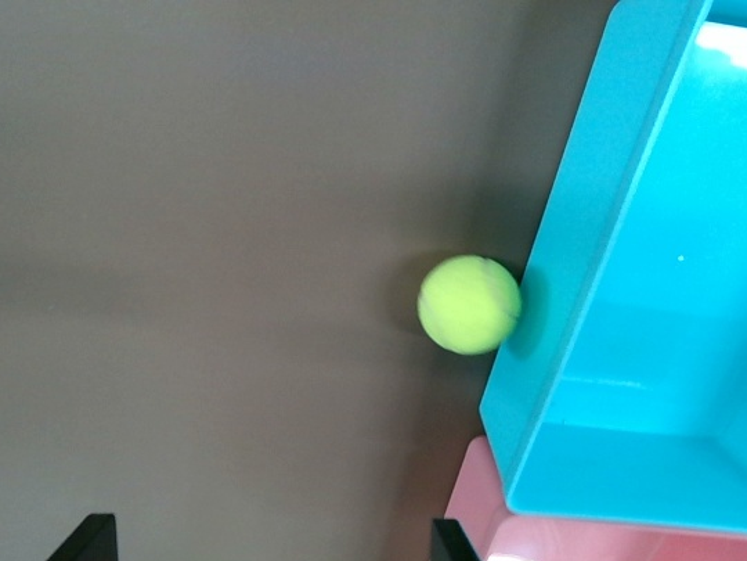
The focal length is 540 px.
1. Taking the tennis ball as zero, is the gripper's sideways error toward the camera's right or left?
Left.
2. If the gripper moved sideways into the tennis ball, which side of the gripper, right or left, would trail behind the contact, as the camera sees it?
Left.
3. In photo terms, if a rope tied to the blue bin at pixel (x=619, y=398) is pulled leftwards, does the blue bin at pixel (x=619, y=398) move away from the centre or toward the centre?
Toward the centre.
